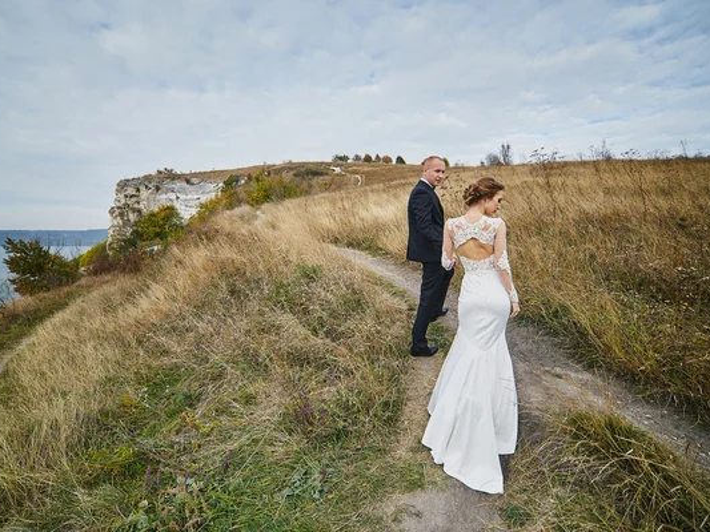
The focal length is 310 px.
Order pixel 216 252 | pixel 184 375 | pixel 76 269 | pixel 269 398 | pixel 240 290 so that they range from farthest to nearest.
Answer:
1. pixel 76 269
2. pixel 216 252
3. pixel 240 290
4. pixel 184 375
5. pixel 269 398

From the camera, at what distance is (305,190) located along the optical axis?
93.1 feet

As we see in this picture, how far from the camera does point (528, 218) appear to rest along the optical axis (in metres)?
6.87

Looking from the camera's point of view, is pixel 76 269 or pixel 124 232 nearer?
pixel 76 269

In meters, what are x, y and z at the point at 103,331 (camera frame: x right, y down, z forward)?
(-5.46, 1.42, 6.32)

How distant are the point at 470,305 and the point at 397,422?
1.41m

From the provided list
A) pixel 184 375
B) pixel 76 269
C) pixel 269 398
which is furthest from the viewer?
pixel 76 269

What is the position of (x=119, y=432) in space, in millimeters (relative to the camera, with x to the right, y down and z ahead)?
(-2755, 1943, 3415)

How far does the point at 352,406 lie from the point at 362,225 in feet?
26.4

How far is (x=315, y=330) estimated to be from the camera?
4751 mm

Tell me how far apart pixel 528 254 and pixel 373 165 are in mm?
53434

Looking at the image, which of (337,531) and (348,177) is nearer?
(337,531)

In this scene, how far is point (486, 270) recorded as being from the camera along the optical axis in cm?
296

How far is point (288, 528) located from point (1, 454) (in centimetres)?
343

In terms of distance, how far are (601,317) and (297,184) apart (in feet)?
94.8

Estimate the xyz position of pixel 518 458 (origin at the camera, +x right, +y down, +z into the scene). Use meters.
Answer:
(1.36, 1.61, 2.68)

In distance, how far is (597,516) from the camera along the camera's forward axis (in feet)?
6.84

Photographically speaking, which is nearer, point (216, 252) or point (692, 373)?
point (692, 373)

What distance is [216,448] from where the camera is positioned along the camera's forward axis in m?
2.98

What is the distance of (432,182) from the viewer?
155 inches

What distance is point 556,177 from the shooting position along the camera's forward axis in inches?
403

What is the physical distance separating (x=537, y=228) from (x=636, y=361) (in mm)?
3825

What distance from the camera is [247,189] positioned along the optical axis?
2652cm
